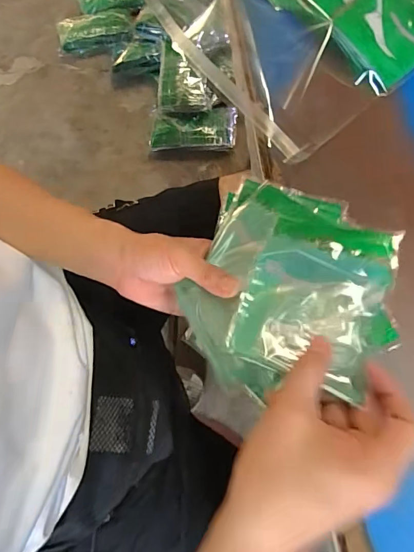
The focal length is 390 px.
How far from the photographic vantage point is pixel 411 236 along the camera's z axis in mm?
410

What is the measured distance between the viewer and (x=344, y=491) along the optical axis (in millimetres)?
274

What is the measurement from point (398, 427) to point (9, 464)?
29.4cm

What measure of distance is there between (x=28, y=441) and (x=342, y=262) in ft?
1.017

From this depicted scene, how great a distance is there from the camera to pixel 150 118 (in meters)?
1.139

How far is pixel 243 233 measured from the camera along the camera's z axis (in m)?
0.381

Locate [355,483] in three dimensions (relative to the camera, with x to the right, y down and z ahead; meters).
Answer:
(0.084, 0.103, 0.274)

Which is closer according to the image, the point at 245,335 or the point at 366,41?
the point at 245,335

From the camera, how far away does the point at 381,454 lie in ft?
0.919

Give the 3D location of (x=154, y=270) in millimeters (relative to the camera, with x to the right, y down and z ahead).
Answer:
(-49, -18, 368)

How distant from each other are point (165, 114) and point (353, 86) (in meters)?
0.817

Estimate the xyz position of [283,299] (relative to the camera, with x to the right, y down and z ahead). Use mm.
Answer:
(61, 6, 343)

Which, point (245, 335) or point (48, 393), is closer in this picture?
point (245, 335)

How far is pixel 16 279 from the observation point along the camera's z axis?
1.324 ft

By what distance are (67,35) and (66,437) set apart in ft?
4.175

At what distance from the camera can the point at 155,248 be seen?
373 mm

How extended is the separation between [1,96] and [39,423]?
1.321m

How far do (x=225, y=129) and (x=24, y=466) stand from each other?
0.987 meters

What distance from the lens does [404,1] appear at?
395 millimetres

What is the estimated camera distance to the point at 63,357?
0.433m
